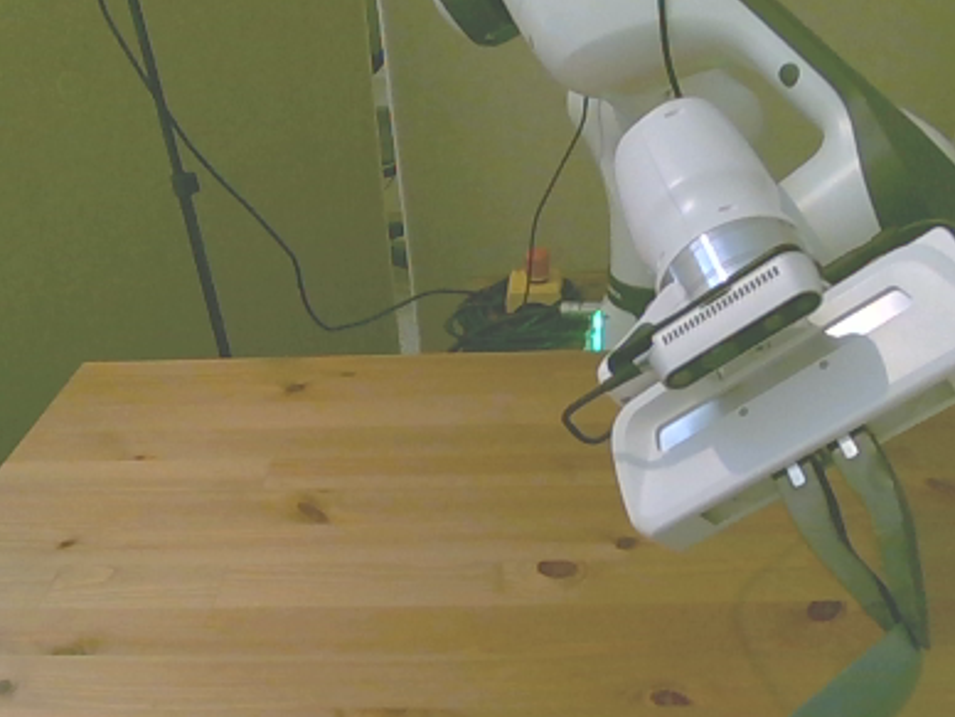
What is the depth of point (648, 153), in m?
0.551
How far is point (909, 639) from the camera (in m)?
0.410
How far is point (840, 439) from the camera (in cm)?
44.8
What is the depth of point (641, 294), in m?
0.552
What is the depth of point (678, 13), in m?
0.630
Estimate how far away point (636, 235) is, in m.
0.549
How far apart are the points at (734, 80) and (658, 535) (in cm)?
35.2
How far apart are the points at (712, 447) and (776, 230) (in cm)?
12.1
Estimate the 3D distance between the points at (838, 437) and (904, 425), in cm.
3.8
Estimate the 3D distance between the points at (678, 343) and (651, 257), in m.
0.070
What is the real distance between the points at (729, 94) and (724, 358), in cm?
25.7
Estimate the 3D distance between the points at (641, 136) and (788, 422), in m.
0.207
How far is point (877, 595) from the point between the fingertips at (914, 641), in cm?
2.4
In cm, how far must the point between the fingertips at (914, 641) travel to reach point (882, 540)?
4.5
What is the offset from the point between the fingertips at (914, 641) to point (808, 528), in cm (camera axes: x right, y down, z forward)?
-3.5, -4.5, 3.5
